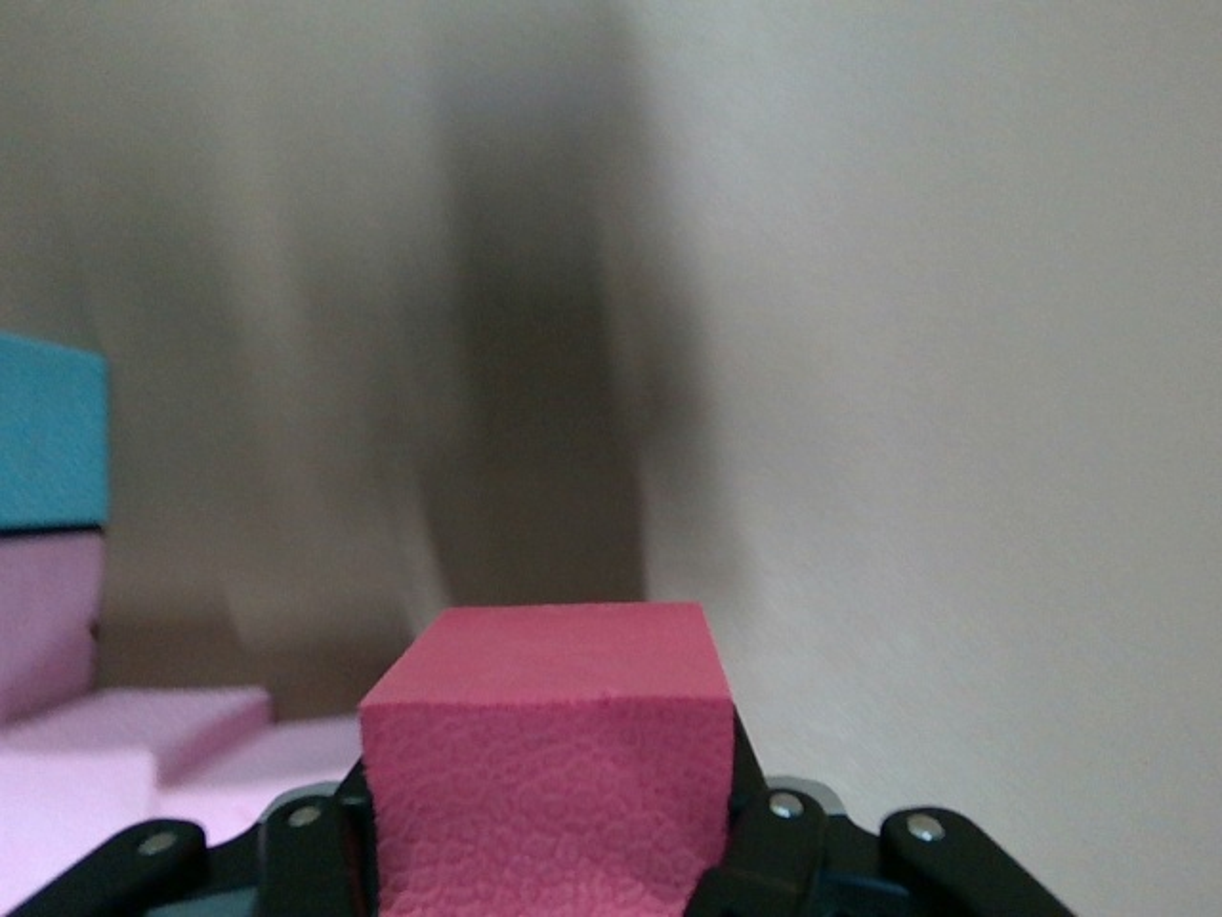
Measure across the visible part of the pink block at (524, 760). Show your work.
Actual size: about 5.6 cm
Opposite edges: (365, 760), (732, 760)
Apparent size = 732 - 365 = 367 px
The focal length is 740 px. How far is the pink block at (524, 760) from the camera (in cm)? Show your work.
Distance from the camera = focal length * actual size / apparent size = 740 * 5.6 / 367 = 11.3 cm
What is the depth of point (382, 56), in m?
0.265
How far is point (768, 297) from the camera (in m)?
0.249
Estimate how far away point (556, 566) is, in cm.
25.0
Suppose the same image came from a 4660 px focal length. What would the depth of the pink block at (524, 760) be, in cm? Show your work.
Distance from the camera = focal length * actual size / apparent size = 4660 * 5.6 / 367 = 71.1 cm
